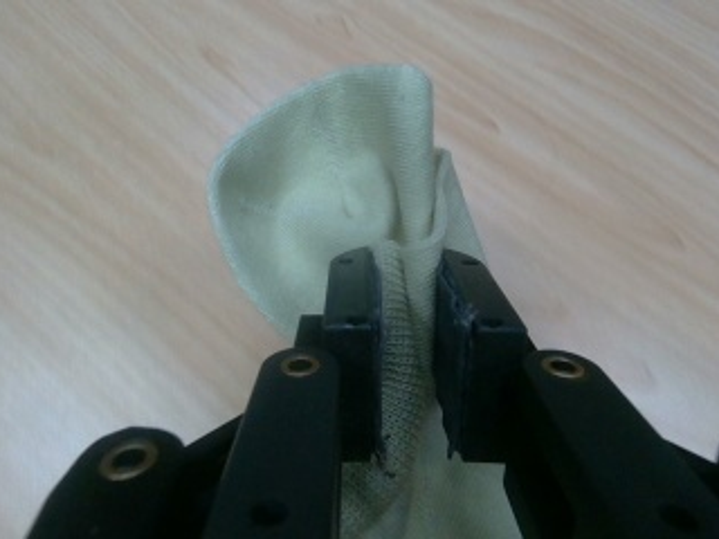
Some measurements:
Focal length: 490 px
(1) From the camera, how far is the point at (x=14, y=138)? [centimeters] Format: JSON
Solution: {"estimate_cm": 22.7}
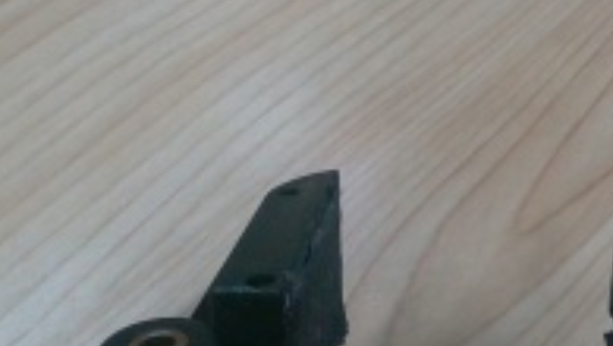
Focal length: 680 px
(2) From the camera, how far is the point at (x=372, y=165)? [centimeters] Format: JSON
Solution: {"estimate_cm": 14.2}
